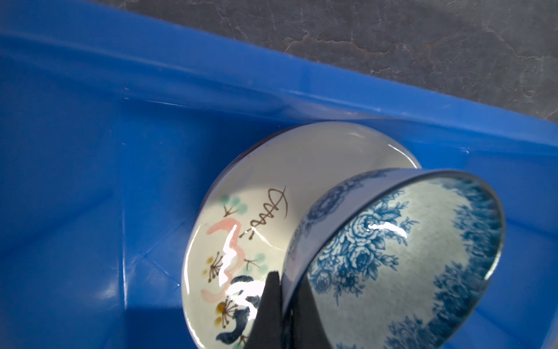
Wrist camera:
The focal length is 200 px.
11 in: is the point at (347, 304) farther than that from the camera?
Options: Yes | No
No
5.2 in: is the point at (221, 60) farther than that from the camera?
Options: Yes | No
No
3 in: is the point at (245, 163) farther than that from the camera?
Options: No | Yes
Yes
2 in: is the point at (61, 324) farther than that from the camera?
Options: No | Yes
Yes
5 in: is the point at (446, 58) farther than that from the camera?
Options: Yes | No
Yes
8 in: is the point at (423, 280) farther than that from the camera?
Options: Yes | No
No
